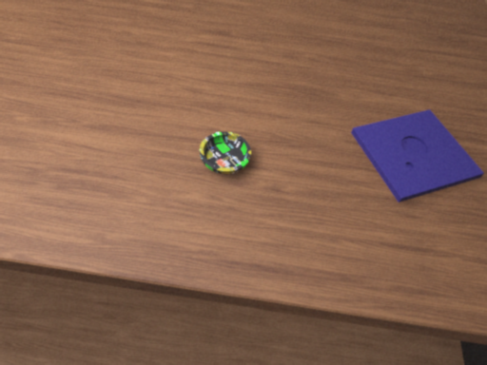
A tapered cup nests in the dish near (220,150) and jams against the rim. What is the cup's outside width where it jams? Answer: 57 millimeters
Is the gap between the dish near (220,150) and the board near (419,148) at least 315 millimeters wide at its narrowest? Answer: No
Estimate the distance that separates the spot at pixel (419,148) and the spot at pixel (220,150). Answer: 280 millimeters
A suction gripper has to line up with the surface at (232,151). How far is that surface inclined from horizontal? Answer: 1 deg
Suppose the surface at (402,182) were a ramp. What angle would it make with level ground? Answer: 0 deg
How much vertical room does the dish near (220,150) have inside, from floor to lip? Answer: 13 millimeters
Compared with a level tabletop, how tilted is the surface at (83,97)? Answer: 0 deg
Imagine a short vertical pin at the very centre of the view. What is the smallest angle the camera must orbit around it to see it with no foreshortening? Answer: 54 deg
